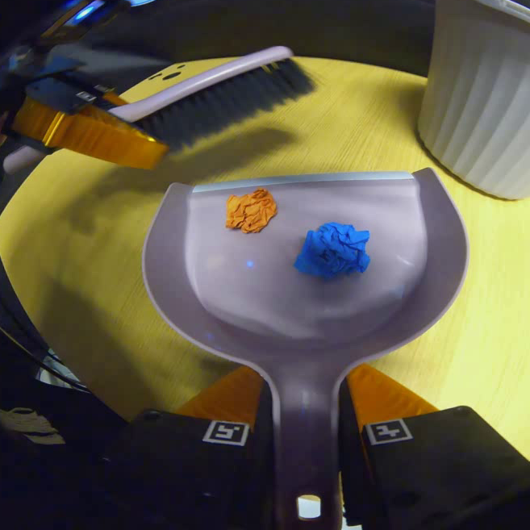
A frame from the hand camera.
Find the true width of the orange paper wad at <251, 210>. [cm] about 4.0 cm
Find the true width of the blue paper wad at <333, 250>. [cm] about 4.7 cm
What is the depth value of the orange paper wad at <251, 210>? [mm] about 191 mm
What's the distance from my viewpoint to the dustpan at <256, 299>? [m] about 0.172 m
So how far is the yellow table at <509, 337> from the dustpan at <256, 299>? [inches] about 7.8 in
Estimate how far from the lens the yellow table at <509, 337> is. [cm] about 13.8 cm
